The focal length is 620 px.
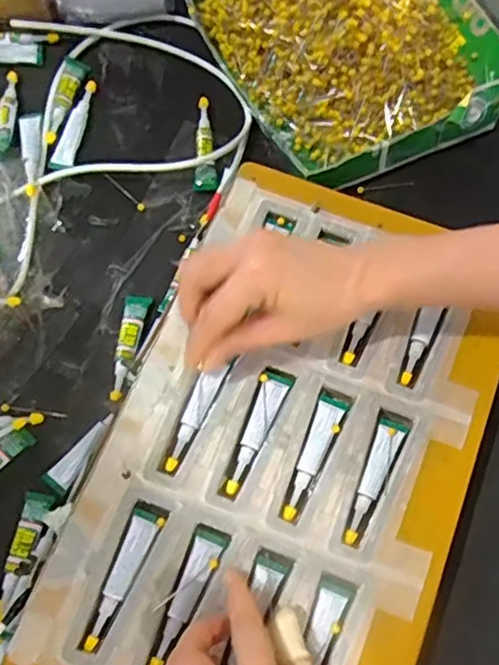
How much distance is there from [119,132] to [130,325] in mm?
170

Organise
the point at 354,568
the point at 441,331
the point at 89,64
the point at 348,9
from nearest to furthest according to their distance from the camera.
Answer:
the point at 354,568
the point at 441,331
the point at 348,9
the point at 89,64

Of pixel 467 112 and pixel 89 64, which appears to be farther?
pixel 89 64

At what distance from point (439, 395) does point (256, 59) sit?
30.8cm

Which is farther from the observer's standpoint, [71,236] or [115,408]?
[71,236]

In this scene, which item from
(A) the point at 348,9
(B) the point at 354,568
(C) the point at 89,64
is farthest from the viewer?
(C) the point at 89,64

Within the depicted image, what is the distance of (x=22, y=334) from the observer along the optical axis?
0.46 metres

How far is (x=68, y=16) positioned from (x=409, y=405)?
425 mm

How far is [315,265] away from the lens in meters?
0.35

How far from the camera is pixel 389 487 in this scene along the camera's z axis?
373 mm

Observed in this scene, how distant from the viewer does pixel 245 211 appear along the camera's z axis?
446 mm

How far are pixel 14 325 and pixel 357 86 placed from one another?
0.32m

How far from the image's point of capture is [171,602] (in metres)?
0.35

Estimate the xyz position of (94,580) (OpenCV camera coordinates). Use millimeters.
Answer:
(-91, 147, 363)

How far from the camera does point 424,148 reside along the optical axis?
0.50m

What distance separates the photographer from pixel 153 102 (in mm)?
534

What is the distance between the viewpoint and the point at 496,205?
0.51 m

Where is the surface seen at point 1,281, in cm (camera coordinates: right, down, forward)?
(-17.9, -3.6, 46.9)

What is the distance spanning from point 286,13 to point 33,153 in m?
0.22

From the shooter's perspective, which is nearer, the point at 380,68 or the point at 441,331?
the point at 441,331

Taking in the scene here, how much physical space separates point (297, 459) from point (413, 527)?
0.08m

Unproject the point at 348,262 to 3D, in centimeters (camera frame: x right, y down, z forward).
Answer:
(5.7, -4.0, 35.6)

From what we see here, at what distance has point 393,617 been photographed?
1.124ft
